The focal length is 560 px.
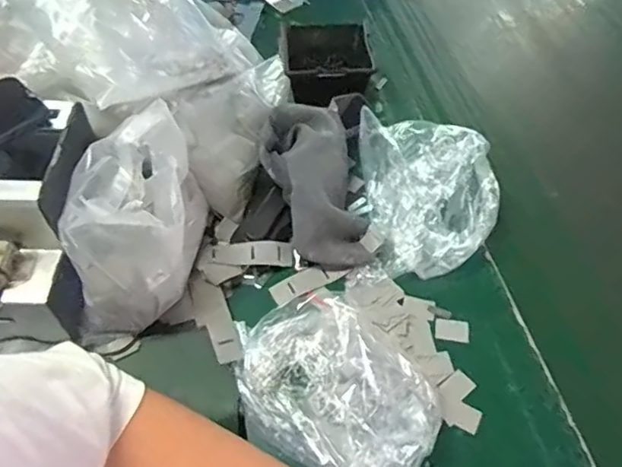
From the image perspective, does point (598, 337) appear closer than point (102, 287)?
No

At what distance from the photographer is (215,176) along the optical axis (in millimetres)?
580

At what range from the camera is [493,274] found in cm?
59.6

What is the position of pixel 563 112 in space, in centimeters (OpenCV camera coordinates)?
(54.1, -25.8, 118.9)

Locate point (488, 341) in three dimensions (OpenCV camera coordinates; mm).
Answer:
(176, 107, 550)

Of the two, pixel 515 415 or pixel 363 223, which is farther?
pixel 363 223

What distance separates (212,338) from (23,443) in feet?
0.791

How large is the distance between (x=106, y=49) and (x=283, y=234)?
0.256 meters

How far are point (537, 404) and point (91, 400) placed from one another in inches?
15.33

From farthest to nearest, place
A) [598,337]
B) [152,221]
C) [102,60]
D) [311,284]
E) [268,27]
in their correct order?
1. [598,337]
2. [268,27]
3. [311,284]
4. [102,60]
5. [152,221]

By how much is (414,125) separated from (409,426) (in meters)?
0.341

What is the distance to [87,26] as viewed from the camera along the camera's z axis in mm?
522

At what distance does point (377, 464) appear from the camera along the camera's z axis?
0.454 metres

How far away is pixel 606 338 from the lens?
4.138 feet

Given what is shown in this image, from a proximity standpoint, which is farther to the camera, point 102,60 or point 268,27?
point 268,27

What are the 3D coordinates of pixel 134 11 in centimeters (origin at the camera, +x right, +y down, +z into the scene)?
(-17.6, -22.2, 55.6)

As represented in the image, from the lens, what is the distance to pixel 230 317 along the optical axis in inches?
21.83

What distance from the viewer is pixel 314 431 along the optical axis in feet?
1.566

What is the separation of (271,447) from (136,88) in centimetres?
36.0

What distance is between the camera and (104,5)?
53.6 centimetres

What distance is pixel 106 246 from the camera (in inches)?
18.64

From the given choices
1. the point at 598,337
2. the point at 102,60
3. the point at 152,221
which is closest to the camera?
the point at 152,221

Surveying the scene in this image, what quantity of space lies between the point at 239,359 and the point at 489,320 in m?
0.254
